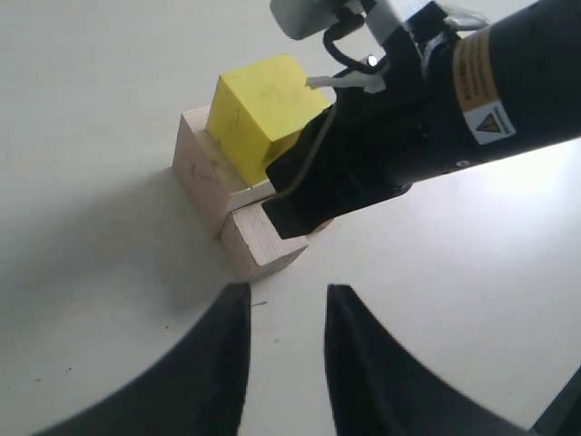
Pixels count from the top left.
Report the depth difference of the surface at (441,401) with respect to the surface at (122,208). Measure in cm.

-31.5 cm

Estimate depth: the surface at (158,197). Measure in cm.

39.7 cm

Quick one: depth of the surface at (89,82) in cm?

43.1 cm

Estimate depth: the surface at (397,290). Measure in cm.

42.9 cm

